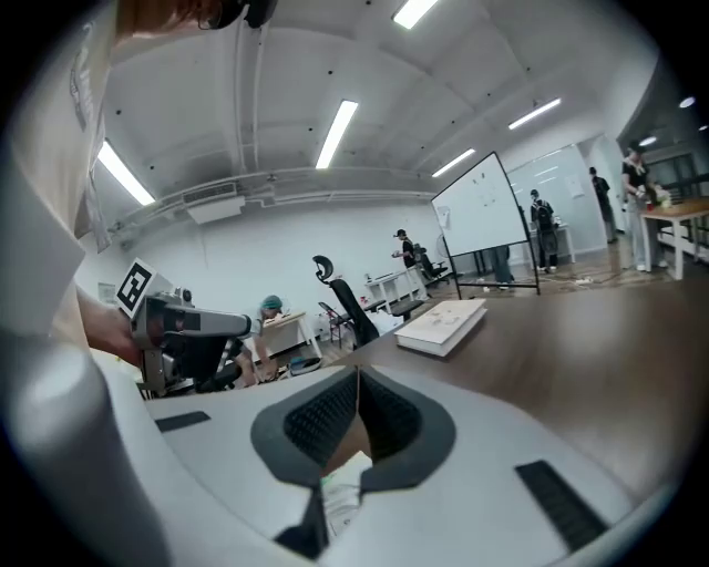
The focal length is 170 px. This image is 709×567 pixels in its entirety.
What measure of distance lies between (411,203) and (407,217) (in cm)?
64.8

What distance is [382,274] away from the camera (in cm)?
400.0

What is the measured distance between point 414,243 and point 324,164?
127.87 inches

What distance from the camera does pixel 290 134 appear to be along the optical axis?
2.137 metres

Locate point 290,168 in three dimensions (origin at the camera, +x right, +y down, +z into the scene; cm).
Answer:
(-110.8, -187.8, 229.1)

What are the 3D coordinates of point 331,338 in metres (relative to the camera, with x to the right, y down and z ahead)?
(-0.486, 0.967, 2.886)

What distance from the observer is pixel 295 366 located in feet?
7.022

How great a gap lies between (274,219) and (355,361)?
3.465 meters

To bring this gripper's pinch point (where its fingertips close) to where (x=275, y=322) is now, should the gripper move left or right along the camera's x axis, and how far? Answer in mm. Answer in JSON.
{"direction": "left", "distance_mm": 1141}

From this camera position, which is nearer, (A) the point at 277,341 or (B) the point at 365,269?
(A) the point at 277,341

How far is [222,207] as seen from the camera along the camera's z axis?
2215 mm

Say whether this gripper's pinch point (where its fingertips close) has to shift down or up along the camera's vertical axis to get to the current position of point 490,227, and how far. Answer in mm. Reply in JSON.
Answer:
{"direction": "up", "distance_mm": 661}

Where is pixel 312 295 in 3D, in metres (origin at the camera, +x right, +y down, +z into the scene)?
(-0.910, 0.215, 3.228)

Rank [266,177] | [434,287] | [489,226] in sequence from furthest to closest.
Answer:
[434,287], [266,177], [489,226]

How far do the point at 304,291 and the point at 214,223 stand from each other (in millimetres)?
2257

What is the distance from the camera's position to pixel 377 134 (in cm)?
278.0

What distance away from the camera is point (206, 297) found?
2349 millimetres

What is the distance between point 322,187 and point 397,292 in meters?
3.024

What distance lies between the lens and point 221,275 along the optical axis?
2515 mm

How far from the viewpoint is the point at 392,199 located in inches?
175.98

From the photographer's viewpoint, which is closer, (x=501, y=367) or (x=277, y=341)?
(x=501, y=367)

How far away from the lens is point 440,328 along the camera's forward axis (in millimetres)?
415

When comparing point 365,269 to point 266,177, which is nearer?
point 266,177

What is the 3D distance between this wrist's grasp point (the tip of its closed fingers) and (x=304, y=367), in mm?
2304

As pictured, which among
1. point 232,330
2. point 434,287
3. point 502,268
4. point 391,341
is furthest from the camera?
point 434,287

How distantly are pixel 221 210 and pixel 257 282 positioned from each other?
145.3 centimetres

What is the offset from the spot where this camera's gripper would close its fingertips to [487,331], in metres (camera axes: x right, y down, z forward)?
(0.337, 0.069, 0.252)
